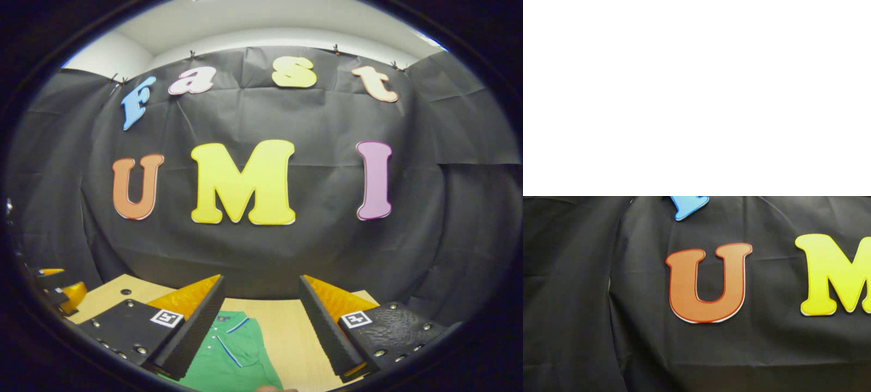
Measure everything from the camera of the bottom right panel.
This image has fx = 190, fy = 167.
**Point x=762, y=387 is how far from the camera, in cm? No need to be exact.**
Roughly 48 centimeters.

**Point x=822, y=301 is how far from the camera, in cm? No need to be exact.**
Roughly 47 centimeters.

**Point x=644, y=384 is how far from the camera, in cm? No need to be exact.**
Roughly 66 centimeters.

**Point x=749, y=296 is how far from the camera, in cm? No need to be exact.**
Roughly 57 centimeters.

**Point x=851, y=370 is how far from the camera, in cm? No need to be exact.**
Roughly 37 centimeters.

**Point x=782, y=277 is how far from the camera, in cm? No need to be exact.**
Roughly 54 centimeters.

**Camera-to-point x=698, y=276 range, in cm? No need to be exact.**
66 centimeters, roughly.

